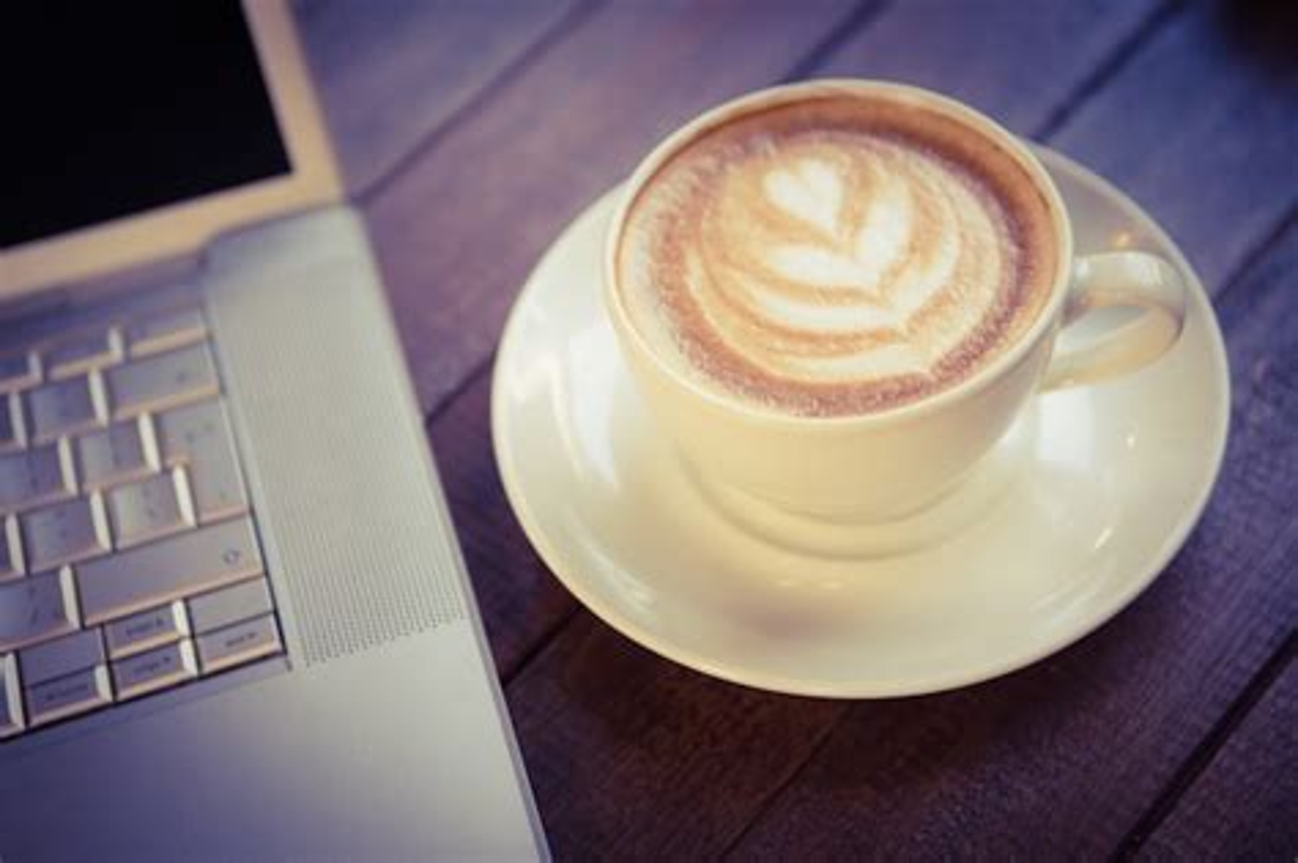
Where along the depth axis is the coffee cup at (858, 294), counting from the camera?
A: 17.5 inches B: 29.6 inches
A
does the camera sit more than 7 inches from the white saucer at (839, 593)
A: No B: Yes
B
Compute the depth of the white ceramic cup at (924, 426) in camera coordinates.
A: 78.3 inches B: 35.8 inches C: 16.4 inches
C
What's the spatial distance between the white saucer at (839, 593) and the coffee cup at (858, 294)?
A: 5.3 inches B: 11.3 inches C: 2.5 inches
C
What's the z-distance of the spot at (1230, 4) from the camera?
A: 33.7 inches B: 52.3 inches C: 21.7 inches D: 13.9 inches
C
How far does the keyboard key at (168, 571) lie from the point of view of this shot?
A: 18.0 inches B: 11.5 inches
A
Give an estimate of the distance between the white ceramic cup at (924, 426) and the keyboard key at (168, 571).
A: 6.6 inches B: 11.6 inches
A
